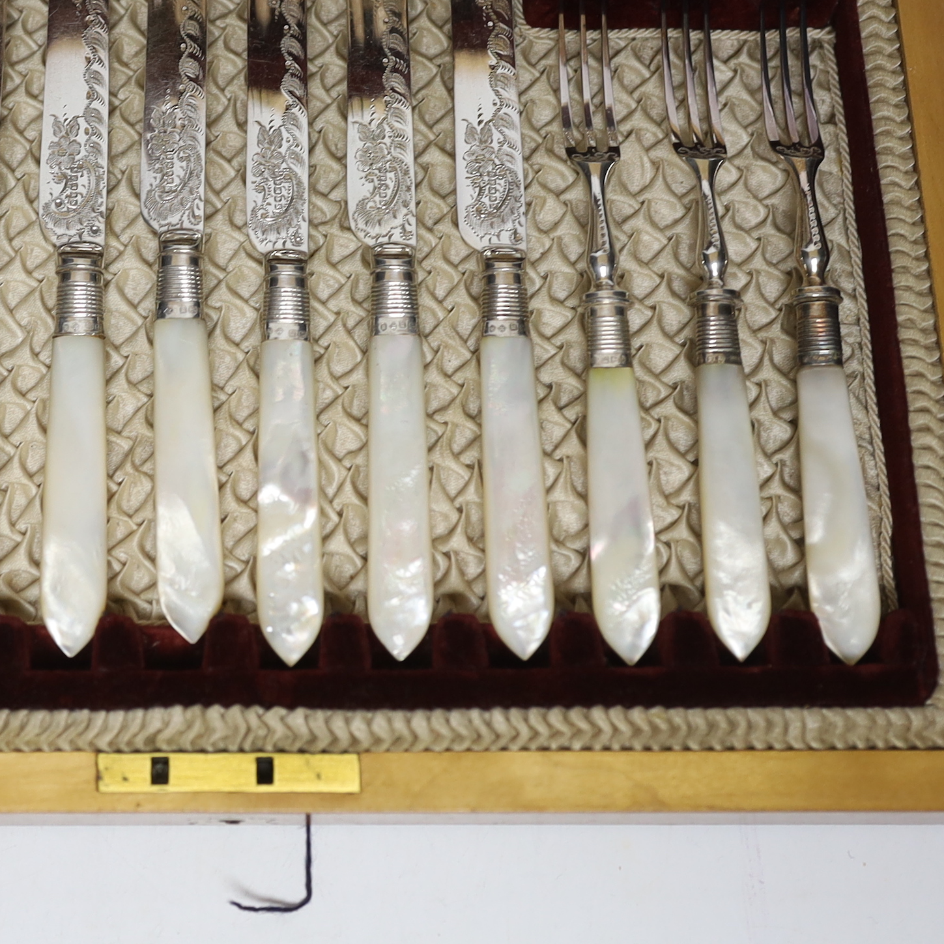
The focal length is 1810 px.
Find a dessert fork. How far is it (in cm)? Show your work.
Position in the image: (821, 365)
Edges: (784, 10), (847, 662)
Span in pixels = √((847 - 784)² + (662 - 10)²) = 655 px
Real span ≈ 15.9 cm
Distance = focal length · real span / span in pixels = 1810 · 15.9 / 655 = 43.9 cm
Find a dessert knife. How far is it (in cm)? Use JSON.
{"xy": [283, 261], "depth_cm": 45.1}
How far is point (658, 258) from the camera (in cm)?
46.9
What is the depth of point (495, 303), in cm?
44.9
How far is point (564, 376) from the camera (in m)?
0.46
